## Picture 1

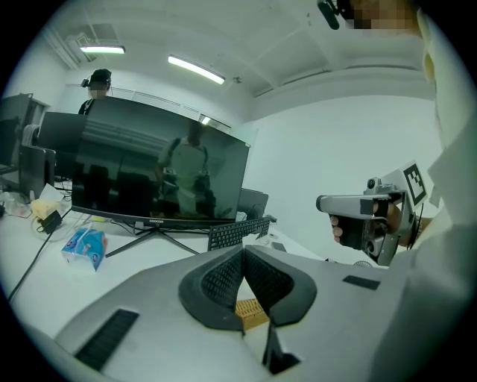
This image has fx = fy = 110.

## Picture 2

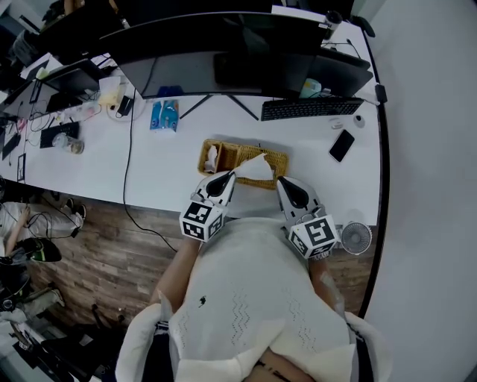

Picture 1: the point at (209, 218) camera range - 42.2cm
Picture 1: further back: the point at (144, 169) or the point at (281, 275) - the point at (144, 169)
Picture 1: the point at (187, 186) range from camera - 35.8cm
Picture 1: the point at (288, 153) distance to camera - 160.7cm
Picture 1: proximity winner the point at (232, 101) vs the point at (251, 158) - the point at (251, 158)
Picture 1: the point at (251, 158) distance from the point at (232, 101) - 191.5cm
